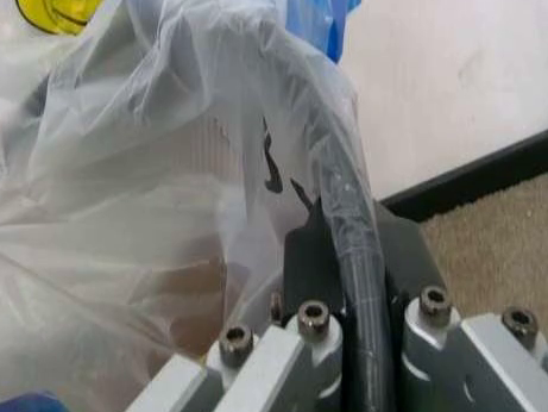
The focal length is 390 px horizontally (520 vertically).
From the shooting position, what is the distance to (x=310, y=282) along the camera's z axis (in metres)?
0.094

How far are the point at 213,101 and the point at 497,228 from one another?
48.3 centimetres

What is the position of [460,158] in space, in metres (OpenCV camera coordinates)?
(0.250, -0.047, 0.501)

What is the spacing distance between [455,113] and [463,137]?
3.2 centimetres

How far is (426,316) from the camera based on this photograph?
0.081 m

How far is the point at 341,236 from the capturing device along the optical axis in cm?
9.7

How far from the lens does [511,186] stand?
1.698ft

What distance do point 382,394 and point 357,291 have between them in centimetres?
1.8

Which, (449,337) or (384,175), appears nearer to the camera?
(449,337)

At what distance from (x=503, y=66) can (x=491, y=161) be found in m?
0.100

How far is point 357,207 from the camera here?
0.099 metres

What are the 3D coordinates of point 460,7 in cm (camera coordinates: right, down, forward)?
(20.4, -16.2, 40.8)

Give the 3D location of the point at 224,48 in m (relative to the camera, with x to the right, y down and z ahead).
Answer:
(-0.015, -0.036, 0.120)

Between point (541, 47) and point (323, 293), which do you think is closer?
point (323, 293)

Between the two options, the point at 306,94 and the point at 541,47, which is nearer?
the point at 306,94

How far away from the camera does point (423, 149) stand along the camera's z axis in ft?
1.604

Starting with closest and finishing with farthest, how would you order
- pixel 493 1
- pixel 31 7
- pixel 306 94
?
pixel 306 94 → pixel 31 7 → pixel 493 1

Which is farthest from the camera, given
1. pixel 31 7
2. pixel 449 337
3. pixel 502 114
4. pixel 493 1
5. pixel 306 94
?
pixel 502 114

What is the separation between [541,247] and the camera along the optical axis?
456 millimetres

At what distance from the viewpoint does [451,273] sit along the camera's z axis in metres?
0.482

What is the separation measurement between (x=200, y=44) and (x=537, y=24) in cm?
45.6

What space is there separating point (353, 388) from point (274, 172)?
6.4 centimetres

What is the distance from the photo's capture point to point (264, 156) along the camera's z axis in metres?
0.132
